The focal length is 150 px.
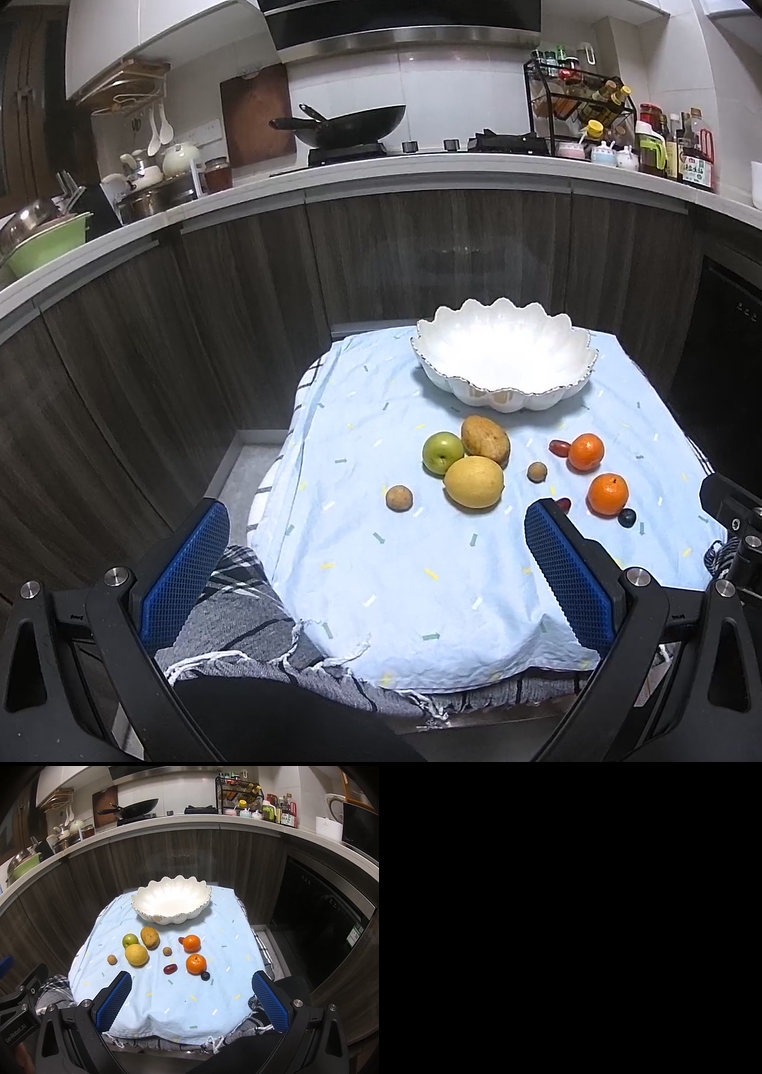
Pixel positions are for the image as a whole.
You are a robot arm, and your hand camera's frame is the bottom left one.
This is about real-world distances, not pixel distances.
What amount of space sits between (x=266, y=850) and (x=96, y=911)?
117.1 cm

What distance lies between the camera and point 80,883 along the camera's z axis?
0.73m

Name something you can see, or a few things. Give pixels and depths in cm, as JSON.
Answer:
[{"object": "light blue cloth", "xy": [170, 993], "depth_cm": 28.7}, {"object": "dark berry", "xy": [205, 975], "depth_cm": 30.9}, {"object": "empty white scalloped bowl", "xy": [172, 905], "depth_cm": 54.2}, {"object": "yellow lemon", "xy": [136, 955], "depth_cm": 32.3}, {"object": "brown mango", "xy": [149, 937], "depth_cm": 38.5}, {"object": "green apple", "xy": [129, 940], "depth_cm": 36.6}]

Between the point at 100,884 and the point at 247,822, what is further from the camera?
the point at 100,884

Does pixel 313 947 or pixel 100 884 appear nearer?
pixel 313 947

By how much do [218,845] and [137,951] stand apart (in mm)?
629

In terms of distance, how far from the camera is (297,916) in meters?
0.63

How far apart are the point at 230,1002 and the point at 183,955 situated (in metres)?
0.17

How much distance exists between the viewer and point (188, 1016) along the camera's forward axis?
24.7 centimetres

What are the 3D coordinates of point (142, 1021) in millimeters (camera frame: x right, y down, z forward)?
(-98, 182, 238)

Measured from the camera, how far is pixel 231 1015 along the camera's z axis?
9.60 inches

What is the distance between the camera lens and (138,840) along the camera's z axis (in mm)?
611

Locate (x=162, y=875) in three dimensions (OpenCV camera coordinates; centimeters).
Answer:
(-15.7, -29.3, 75.8)

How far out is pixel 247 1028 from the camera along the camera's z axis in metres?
0.18

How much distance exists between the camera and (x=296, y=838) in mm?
486

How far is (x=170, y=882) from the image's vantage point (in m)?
0.59

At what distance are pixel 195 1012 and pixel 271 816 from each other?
108.9 cm

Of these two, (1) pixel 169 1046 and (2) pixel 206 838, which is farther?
(2) pixel 206 838
